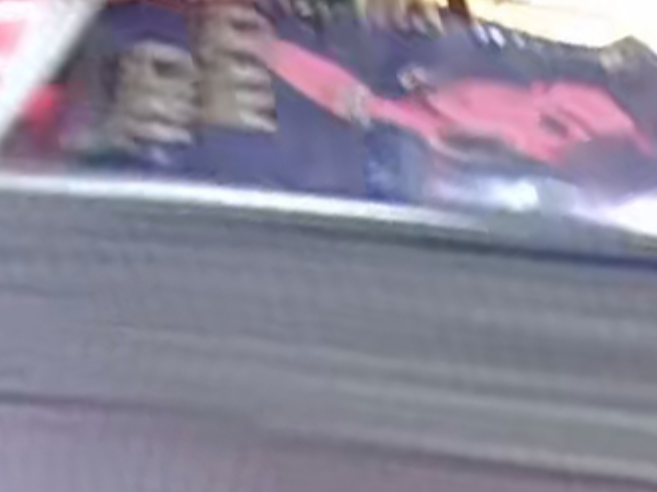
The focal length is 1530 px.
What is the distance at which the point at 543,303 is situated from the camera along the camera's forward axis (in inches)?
14.98

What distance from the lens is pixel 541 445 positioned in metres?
0.396

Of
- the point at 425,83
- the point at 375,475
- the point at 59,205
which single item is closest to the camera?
the point at 59,205

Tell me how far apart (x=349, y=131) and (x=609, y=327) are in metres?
0.093

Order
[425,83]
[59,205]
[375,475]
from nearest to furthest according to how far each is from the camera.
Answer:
[59,205] < [375,475] < [425,83]

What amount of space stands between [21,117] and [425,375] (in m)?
0.129

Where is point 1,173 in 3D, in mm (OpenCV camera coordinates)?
(-80, -18, 376)

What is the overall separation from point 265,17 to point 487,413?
0.165 meters

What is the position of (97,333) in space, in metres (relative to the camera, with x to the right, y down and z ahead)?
(-0.059, 0.022, 0.391)

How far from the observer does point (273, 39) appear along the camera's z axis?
0.484 metres

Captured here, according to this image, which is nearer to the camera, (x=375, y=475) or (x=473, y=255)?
(x=473, y=255)

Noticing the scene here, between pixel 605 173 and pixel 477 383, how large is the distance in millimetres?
69

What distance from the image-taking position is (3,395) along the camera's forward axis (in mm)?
397

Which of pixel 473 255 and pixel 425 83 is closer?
pixel 473 255

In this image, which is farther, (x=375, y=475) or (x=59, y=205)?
(x=375, y=475)

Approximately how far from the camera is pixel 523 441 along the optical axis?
1.298 ft

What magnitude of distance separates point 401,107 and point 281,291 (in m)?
0.085

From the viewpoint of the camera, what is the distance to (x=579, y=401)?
389 mm

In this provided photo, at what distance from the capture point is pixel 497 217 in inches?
14.98

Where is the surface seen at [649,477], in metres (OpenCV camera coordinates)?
(0.084, 0.061, 0.397)

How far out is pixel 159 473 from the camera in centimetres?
42.0

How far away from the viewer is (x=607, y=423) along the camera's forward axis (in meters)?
0.391

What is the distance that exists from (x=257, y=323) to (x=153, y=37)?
0.122m
